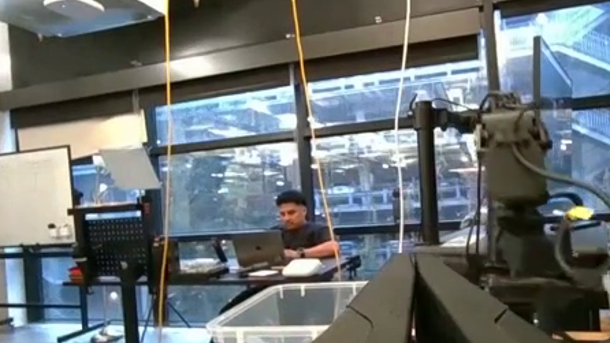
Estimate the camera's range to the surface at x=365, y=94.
3.36 metres
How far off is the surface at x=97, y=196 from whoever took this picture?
3.86 metres
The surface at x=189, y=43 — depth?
3.72 metres
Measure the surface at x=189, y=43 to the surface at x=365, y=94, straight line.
1.49 metres
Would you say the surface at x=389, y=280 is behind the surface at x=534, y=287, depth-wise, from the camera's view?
No
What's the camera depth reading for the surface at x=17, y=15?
3.77 metres
